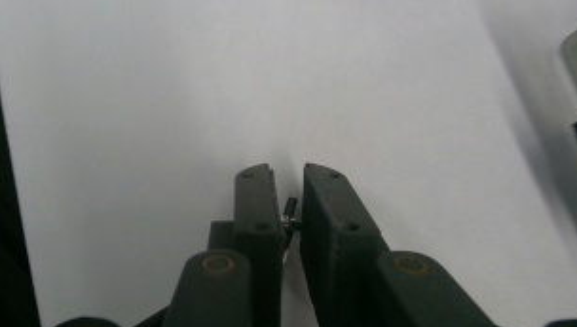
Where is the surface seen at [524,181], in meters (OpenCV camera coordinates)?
(0.065, 0.005, 0.121)

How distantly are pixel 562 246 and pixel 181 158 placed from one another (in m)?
0.108

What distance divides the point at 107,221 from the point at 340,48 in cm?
8.6

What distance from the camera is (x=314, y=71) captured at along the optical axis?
4.96 inches

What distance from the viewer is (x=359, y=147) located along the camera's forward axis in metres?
0.122

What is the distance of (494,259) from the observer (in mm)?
117

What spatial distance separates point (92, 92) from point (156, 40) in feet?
0.084

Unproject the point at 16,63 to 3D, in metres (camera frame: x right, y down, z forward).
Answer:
(-0.086, -0.032, 0.124)

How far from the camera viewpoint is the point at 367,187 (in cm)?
11.9

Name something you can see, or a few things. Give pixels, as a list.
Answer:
- screw (289,210)

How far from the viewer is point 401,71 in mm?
127

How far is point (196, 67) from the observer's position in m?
0.125

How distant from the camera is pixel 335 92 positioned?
125mm

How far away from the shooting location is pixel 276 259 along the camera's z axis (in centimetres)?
7.6

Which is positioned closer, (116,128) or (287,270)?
(287,270)

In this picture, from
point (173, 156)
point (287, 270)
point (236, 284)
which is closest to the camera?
point (236, 284)

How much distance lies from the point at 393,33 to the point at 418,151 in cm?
3.7
